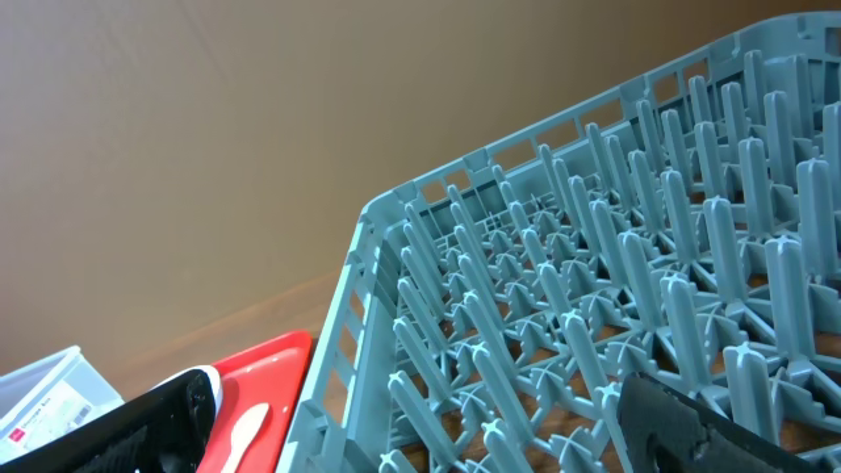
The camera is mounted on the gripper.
The up/down move of the end effector in its own frame that lines it up with the spoon at column 243, row 427 is 277 mm down.
Relative to the gripper, the spoon at column 243, row 427 is on the left.
